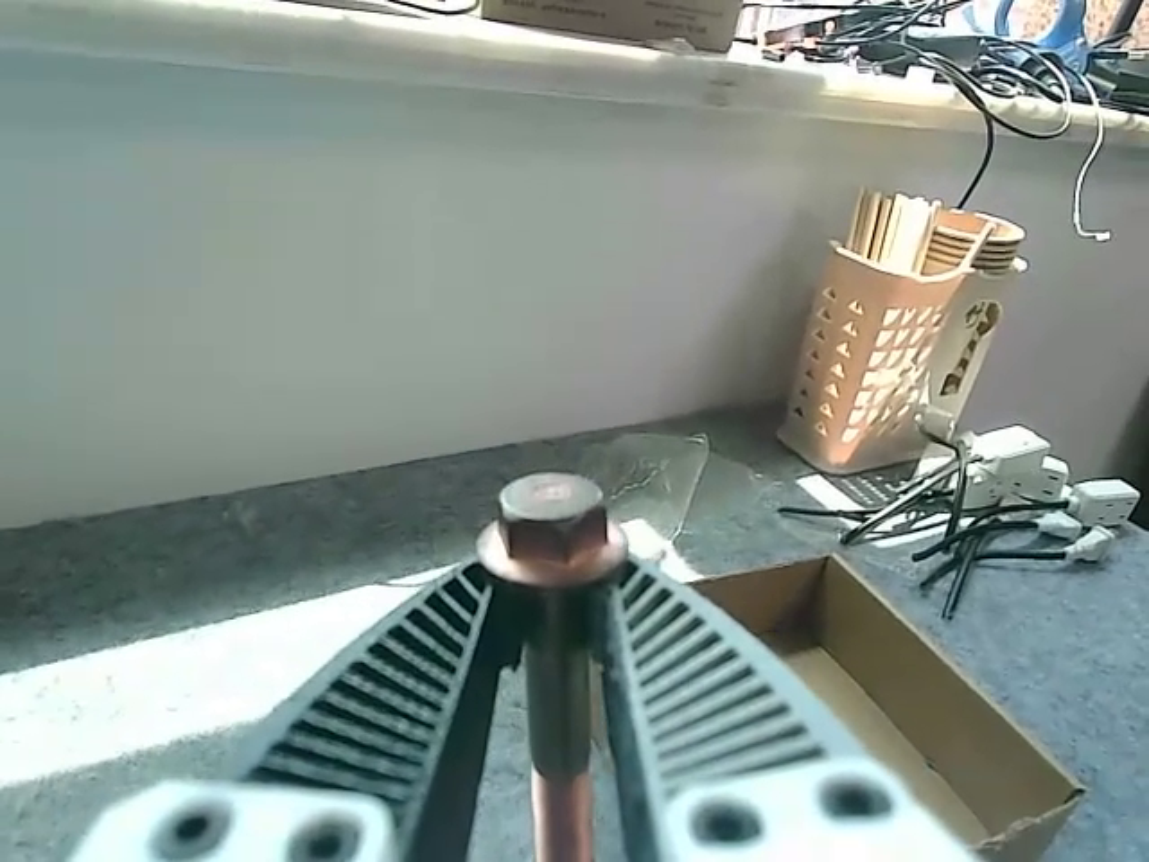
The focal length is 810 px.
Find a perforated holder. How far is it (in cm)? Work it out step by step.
Location: (875, 318)
Edges: (842, 472), (894, 274)
Size in the image = √((894 - 842)² + (472 - 274)²) = 205 px
Actual size ≈ 15.2 cm
Distance from the camera = focal length × actual size / size in the image = 810 × 15.2 / 205 = 60.1 cm
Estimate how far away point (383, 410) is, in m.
0.516
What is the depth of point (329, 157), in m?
0.427
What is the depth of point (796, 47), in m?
0.619
